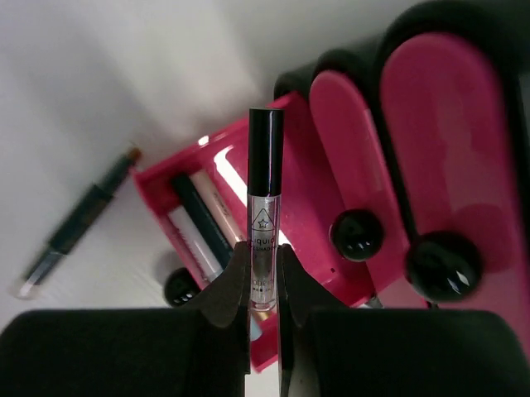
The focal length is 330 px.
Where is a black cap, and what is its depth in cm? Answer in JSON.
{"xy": [265, 153], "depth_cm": 11.9}
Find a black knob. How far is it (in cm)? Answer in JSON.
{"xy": [356, 234], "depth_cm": 18.0}
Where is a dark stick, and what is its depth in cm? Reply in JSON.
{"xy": [79, 224], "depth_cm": 21.1}
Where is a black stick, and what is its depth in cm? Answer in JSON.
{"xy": [200, 218], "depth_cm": 22.7}
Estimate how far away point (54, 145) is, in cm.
20.6
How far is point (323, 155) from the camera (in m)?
0.257
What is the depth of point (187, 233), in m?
0.228
